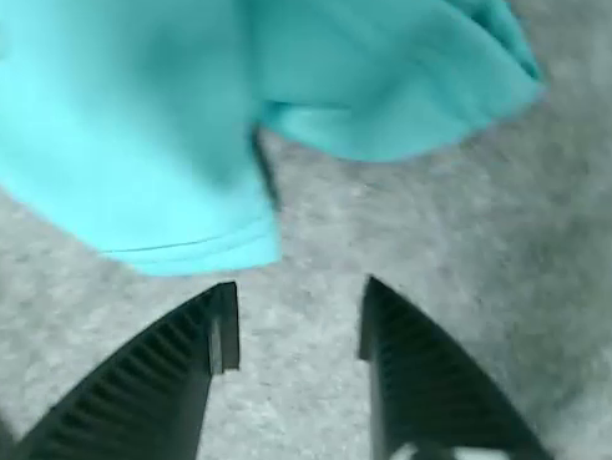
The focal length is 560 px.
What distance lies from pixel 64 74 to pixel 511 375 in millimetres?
176

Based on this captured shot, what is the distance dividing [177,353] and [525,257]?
0.13m

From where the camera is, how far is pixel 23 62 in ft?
0.42

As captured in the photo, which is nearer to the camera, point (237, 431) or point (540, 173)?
point (540, 173)

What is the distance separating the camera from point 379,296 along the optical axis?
0.413ft

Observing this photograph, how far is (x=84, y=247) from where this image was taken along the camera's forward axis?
179 mm

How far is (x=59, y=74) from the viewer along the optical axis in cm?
12.8

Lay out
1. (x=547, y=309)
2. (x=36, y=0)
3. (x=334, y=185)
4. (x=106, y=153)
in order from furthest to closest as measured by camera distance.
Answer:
(x=547, y=309), (x=334, y=185), (x=106, y=153), (x=36, y=0)

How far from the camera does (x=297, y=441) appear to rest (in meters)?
0.22

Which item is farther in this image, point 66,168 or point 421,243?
point 421,243

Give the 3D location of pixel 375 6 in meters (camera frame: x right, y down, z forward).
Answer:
(0.017, -0.053, 0.133)

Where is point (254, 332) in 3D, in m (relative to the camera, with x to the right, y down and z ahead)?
(-0.018, 0.036, 0.197)

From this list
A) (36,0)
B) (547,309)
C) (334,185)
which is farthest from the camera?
(547,309)

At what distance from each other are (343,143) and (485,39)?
0.04m

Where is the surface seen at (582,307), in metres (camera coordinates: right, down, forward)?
(0.093, 0.026, 0.199)

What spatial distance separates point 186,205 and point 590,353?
0.15 meters

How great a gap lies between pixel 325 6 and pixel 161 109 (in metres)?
0.05

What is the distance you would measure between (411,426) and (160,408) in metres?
0.04

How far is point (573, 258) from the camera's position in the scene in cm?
19.2

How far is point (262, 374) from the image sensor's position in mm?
204

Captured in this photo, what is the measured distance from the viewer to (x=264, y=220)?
153 mm

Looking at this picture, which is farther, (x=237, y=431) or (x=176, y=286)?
(x=237, y=431)

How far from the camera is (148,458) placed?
0.08 m
